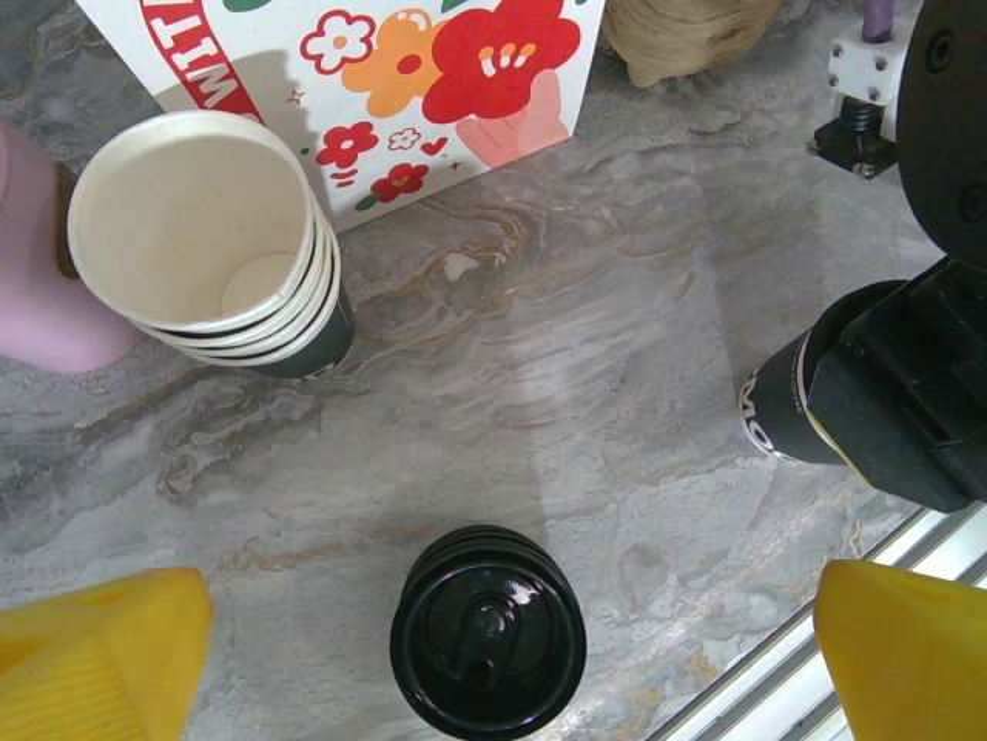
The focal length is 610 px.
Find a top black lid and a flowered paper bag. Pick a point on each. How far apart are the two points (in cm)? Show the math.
Top black lid: at (488, 633), depth: about 29.1 cm
Flowered paper bag: at (398, 99), depth: about 30.5 cm
Offset across the image: about 26.8 cm
Depth offset = 30.5 - 29.1 = 1.4 cm
Total distance = sqrt(offset across the image^2 + depth offset^2) = sqrt(26.8^2 + 1.4^2) = 26.8 cm
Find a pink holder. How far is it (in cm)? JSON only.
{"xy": [56, 328], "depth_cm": 31.0}
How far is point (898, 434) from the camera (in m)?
0.185
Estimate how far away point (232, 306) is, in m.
0.320
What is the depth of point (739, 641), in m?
0.351
